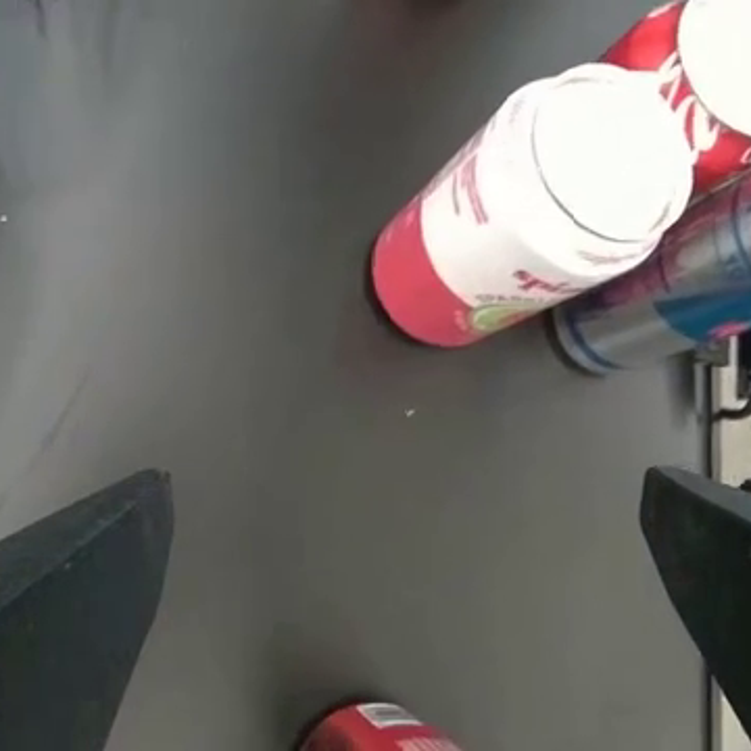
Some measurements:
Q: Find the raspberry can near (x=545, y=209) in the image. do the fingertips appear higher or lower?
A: lower
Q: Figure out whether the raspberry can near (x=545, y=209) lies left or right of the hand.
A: right
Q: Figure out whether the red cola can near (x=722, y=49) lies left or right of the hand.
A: right
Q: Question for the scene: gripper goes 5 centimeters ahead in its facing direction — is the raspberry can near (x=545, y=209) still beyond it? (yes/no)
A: yes
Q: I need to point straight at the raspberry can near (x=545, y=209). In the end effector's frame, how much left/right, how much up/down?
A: right: 1.9 inches / up: 1.4 inches
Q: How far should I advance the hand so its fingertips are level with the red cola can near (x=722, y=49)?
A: 5.4 inches
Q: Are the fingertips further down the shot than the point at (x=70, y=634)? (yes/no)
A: no
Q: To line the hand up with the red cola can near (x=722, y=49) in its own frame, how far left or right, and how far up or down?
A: right: 4.2 inches / up: 3.2 inches
